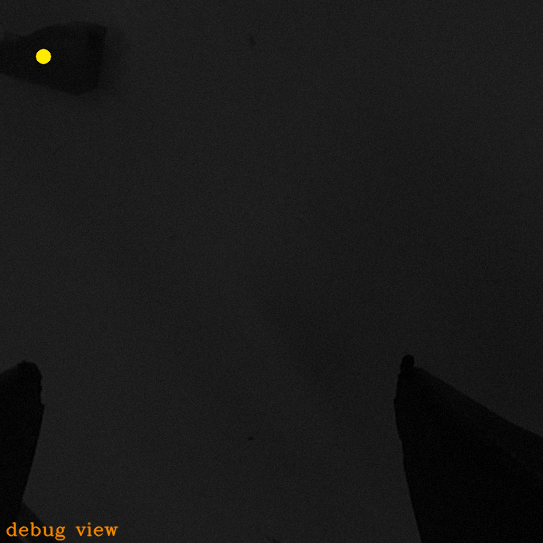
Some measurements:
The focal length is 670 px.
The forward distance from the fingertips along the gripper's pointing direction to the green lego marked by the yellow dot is 9.6 cm.
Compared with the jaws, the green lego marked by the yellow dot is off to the left.
